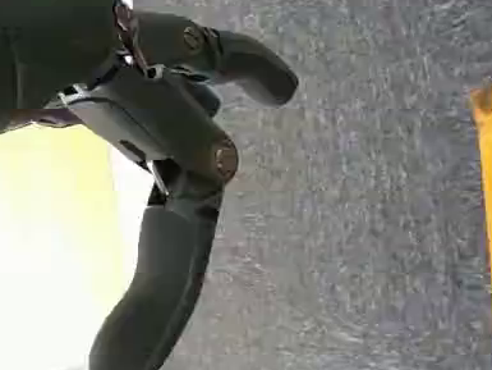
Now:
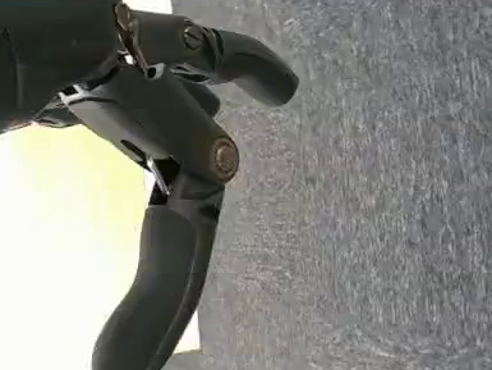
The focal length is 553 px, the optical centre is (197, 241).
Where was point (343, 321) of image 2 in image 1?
[312, 310]
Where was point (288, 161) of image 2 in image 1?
[253, 155]
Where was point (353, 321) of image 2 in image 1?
[322, 309]
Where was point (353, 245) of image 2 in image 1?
[319, 235]
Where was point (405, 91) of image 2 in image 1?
[363, 85]
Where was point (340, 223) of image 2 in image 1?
[306, 214]
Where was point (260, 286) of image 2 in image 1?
[230, 278]
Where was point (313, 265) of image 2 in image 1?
[282, 256]
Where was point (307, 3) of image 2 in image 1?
out of view
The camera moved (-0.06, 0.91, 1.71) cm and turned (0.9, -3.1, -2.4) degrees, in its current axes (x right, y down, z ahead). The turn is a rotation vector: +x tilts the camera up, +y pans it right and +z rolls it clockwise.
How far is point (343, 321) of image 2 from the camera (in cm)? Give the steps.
Same point in image 1: (312, 310)
Lens distortion: small
Without the rotation = (312, 310) rotated by (-0.9, 3.1, 2.4) degrees = (341, 325)
Disparity in y = 325 - 321 = 4 px, too small to triangulate
Estimated depth ≈ 116.3 cm
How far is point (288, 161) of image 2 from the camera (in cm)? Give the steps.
Same point in image 1: (253, 155)
Lens distortion: small
Without the rotation = (253, 155) rotated by (-0.9, 3.1, 2.4) degrees = (287, 166)
Disparity in y = 166 - 161 = 5 px, too small to triangulate
Estimated depth ≈ 127.8 cm
